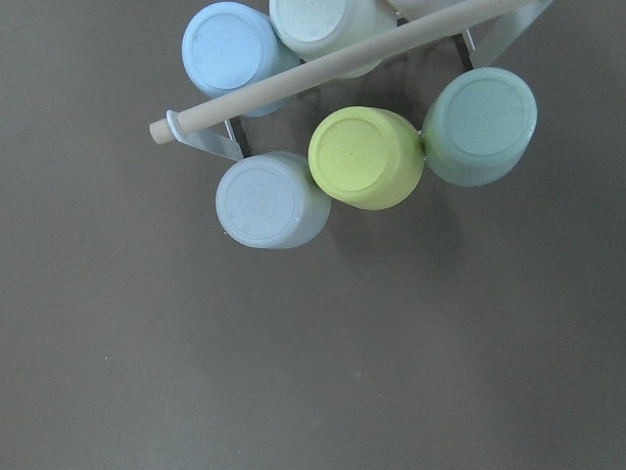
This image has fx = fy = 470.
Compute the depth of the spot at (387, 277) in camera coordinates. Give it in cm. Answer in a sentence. That's 44.8 centimeters.
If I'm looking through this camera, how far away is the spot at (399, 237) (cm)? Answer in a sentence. Its depth is about 44.5 centimeters.
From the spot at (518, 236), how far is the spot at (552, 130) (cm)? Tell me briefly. Roughly 9.9 centimeters.
